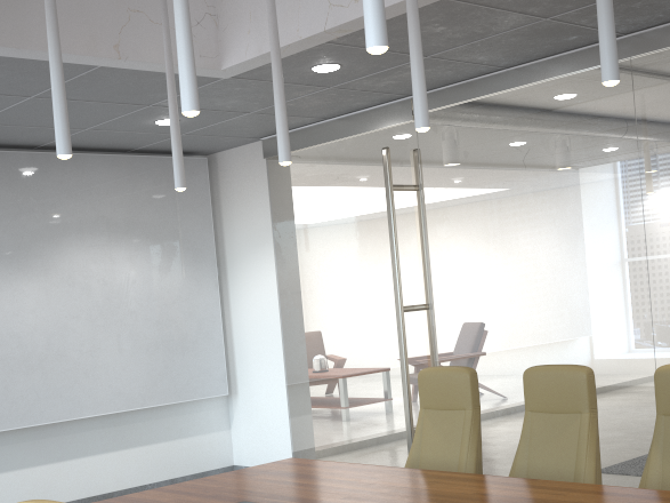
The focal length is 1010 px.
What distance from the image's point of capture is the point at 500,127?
26.1 ft

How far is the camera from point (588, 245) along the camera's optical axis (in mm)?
7423

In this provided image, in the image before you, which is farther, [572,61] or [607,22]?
[572,61]

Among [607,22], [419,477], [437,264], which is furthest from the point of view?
[437,264]

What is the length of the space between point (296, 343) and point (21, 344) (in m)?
2.58

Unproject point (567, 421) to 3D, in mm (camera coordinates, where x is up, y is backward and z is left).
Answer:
(-922, -5480, -1265)

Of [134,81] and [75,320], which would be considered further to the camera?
[75,320]

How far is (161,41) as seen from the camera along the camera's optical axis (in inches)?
262

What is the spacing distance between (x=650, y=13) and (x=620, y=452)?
3.02 meters

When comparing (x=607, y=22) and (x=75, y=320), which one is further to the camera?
(x=75, y=320)

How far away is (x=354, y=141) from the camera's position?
30.0 ft

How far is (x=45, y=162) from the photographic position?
928 cm

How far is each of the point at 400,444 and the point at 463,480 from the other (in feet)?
12.4

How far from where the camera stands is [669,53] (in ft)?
22.8

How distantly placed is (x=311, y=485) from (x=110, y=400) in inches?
181

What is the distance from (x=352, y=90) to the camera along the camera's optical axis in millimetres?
8151

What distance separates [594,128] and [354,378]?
3231 millimetres

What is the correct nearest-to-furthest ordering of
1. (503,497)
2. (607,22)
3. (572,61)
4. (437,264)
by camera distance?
(607,22), (503,497), (572,61), (437,264)

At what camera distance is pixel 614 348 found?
7.29 metres

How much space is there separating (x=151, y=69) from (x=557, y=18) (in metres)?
2.64

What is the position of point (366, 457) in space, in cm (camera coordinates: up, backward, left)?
(-188, -915, -29)

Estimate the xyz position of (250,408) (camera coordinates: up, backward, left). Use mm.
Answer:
(-1630, -10415, 878)

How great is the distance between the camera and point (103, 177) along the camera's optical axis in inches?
381
